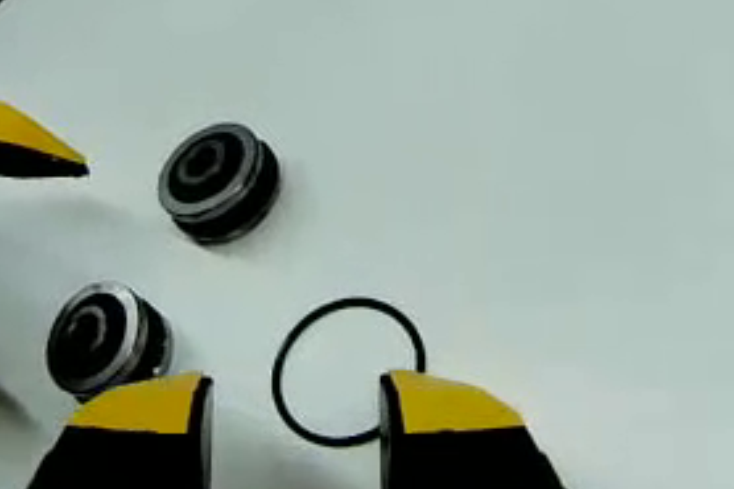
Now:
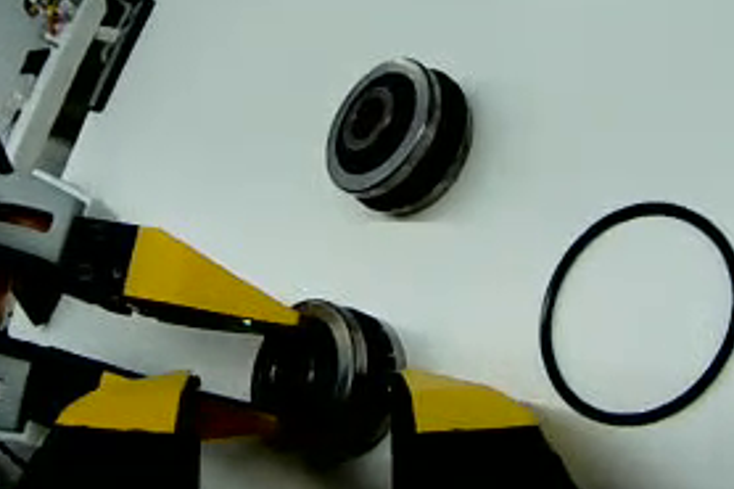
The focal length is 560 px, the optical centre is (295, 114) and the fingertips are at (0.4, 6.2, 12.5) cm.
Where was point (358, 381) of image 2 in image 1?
[135, 356]
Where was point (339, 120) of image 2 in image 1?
[178, 153]
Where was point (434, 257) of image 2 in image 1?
[216, 282]
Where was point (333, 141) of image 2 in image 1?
[169, 168]
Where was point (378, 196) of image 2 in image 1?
[189, 223]
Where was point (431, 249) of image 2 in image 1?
[216, 276]
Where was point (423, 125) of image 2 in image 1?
[240, 184]
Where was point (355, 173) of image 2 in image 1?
[178, 199]
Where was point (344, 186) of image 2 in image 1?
[166, 206]
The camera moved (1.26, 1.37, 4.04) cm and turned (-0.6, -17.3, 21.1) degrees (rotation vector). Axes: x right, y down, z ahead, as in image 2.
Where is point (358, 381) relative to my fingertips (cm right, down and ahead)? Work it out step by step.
In image 1: (135, 356)
Lens distortion: too large to triangulate
Depth by eye ≈ 11.6 cm
Right of the camera ≈ 1.4 cm
Down from the camera ≈ 6.0 cm
From the fingertips = (right, down, depth) - fingertips = (1.4, 6.0, 11.6) - (0.4, 6.2, 12.5) = (1.0, -0.2, -0.9) cm
Between the fingers? yes
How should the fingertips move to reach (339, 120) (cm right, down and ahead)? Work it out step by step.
In image 1: (178, 153)
Lens distortion: small
With the camera's turn undone = (178, 153) rotated by (0.6, 17.3, -21.1) degrees = (366, 155)
Disparity in y = 155 - 120 = 35 px
Pixels from centre = 155 - 114 = 41 px
Depth = (focal length * move down - pixels from centre * move ahead) / disparity = (560 * 1.37 - 41 * 4.04) / 35 = (767.2 - 165.64) / 35 = 601.56 / 35 = 17.2 cm
Right of the camera = (x - centre x) * depth / focal length = (339 - 295) * 17.2 / 560 = 1.4 cm
Down from the camera = (y - centre y) * depth / focal length = (120 - 114) * 17.2 / 560 = 0.2 cm
From the fingertips = (right, down, depth) - fingertips = (1.4, 0.2, 17.2) - (0.4, 6.2, 12.5) = (1.0, -6.0, 4.7) cm
Between the fingers? no
